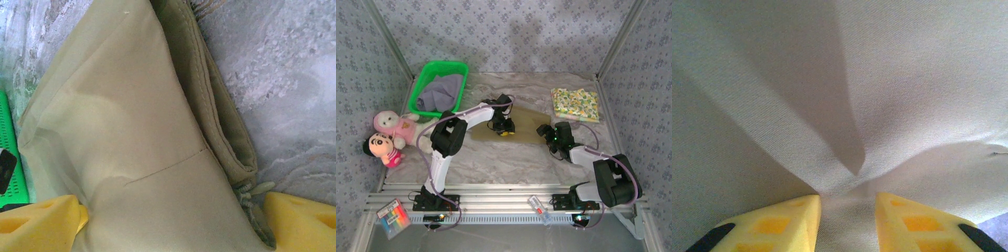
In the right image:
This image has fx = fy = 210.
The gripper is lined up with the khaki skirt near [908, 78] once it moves 24 millimetres right and 54 millimetres up.
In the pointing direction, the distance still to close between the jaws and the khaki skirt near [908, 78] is 12 millimetres.
